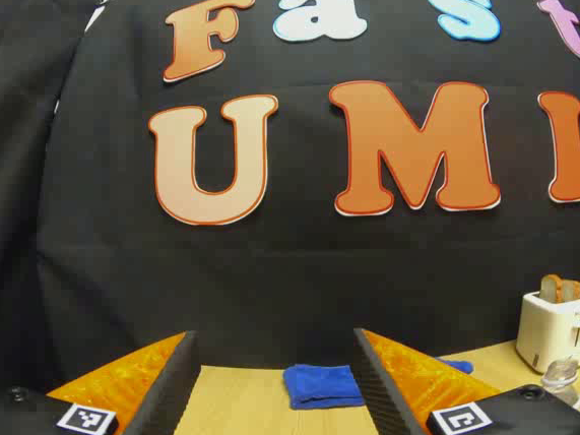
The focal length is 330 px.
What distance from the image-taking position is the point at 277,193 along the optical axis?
68.0 centimetres

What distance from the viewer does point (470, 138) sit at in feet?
2.07

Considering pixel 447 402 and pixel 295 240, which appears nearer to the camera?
pixel 447 402

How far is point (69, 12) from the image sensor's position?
669 millimetres

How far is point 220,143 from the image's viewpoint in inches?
27.69

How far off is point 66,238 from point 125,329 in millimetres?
298

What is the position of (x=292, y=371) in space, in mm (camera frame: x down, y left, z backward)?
(362, -8, -605)

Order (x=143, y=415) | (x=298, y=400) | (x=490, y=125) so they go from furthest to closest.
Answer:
(x=490, y=125) > (x=298, y=400) > (x=143, y=415)

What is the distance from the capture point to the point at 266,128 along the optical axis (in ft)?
2.23

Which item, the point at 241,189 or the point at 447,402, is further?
the point at 241,189

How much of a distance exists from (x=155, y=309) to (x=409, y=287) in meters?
0.58

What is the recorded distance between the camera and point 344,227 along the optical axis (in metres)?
0.68

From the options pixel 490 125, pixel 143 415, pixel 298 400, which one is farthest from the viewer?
pixel 490 125

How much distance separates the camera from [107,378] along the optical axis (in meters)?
0.09

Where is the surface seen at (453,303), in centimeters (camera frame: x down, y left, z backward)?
(22.4, -37.0, -64.7)

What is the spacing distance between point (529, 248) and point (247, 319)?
653mm

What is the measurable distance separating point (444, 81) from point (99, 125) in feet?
2.86

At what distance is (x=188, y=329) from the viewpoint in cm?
69.8

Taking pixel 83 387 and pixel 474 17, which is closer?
pixel 83 387

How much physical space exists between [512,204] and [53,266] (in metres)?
1.10

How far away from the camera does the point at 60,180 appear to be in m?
0.67

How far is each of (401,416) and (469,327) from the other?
727 mm

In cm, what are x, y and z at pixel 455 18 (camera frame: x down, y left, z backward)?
(-59.7, -46.2, -63.8)
